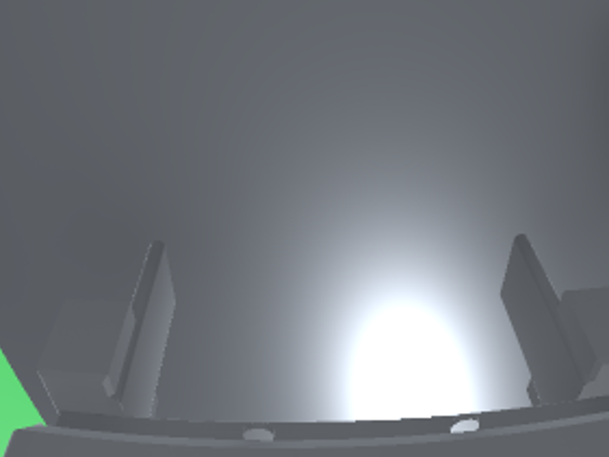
Prompt: pixel (380, 183) further than 30 cm from cam
Response: no

Prompt: Tell me the distance between the camera and pixel (432, 273). Give it in centimetres.
Response: 14.9

Prompt: Find the distance between pixel (434, 306) and the camera. Give it in centimetres.
Response: 15.7

Prompt: Give me the range from the camera to pixel (328, 185). Give it in centimetres.
Response: 13.1

Prompt: pixel (391, 217) further from lens than pixel (33, 360)
Response: no

Prompt: Could you estimate how far pixel (399, 269) is from the camera? Give it in centimetres.
Response: 14.8

Prompt: Give an estimate of the distance between pixel (328, 185) and pixel (432, 273). Give it in centimetres.
Response: 4.0

